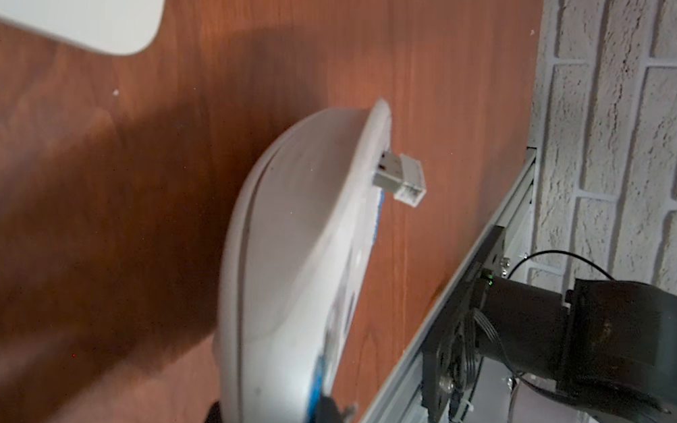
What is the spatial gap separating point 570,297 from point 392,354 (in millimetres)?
188

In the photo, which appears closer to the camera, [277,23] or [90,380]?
[90,380]

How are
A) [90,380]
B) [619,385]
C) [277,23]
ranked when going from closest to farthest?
1. [90,380]
2. [277,23]
3. [619,385]

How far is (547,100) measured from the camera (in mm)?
607

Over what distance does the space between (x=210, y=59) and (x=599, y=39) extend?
1.878ft

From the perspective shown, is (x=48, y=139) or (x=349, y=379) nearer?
(x=48, y=139)

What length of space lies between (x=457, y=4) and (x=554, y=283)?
0.536 m

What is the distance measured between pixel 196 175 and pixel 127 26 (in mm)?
44

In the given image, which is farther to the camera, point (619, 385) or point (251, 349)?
point (619, 385)

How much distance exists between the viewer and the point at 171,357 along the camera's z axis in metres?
0.121

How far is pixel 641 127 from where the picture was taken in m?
0.574

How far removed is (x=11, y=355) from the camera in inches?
3.26

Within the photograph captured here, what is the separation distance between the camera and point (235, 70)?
0.388 ft

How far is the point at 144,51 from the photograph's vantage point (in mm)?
92

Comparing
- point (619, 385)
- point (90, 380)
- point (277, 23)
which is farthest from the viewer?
point (619, 385)

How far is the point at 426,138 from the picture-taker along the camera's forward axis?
0.265 meters

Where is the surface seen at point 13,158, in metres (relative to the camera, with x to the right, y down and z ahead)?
(-0.059, -0.009, 0.074)

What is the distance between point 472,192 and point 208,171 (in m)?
0.296

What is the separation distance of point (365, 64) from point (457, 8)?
0.386 ft

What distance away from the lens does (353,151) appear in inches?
4.74

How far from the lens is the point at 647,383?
1.073ft

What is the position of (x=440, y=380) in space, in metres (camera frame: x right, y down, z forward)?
(0.067, 0.107, 0.343)

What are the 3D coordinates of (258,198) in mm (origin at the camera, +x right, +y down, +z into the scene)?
(-20, -3, 107)
